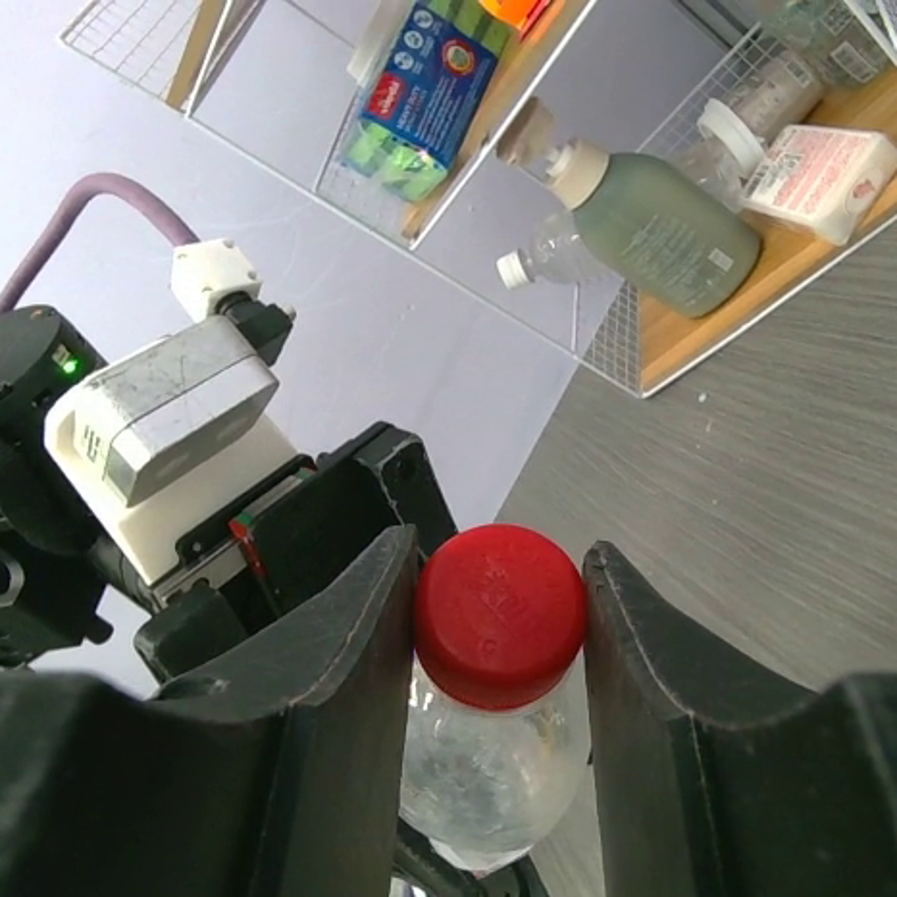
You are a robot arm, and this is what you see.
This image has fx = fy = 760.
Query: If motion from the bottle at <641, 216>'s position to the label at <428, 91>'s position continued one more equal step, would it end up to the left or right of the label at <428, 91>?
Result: left
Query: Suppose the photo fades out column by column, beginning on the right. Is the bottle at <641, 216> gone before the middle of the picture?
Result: yes
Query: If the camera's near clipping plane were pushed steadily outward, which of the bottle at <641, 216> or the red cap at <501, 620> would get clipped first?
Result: the red cap
